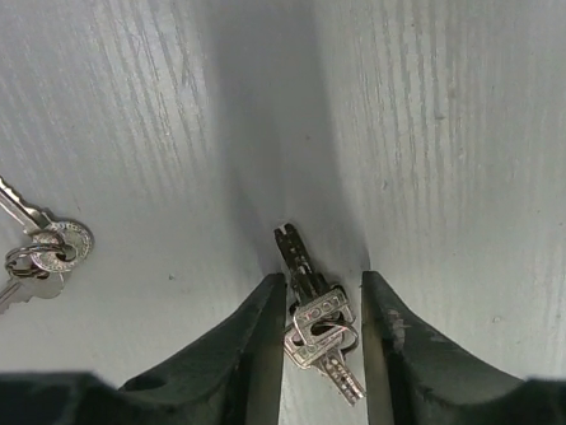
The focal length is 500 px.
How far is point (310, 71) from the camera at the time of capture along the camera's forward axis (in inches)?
4.66

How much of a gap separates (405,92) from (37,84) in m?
0.087

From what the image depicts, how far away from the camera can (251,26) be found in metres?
0.113

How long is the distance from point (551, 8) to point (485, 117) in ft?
0.095

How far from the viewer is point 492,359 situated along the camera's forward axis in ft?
0.558

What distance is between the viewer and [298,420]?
184mm

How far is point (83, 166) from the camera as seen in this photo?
0.428 ft

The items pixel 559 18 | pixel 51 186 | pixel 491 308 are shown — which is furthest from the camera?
pixel 491 308

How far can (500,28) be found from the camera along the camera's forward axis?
113 mm

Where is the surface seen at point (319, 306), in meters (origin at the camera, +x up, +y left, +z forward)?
(-0.028, -0.011, 0.150)

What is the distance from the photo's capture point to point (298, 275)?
0.476 feet

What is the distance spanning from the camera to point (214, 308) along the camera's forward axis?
0.509ft

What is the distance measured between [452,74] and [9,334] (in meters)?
0.149

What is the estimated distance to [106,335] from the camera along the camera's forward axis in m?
0.160

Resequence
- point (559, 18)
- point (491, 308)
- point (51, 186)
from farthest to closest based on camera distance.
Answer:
point (491, 308), point (51, 186), point (559, 18)

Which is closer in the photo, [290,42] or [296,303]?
[290,42]

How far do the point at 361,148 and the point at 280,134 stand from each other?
0.070ft

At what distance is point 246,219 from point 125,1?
6.0 cm

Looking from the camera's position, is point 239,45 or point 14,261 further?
point 14,261

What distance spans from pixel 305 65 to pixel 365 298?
0.061m

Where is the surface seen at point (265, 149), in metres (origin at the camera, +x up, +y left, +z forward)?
(0.016, 0.004, 0.128)

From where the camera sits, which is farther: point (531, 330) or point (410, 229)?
point (531, 330)

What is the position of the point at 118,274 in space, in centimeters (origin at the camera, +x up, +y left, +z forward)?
(-1.8, 4.7, 14.8)
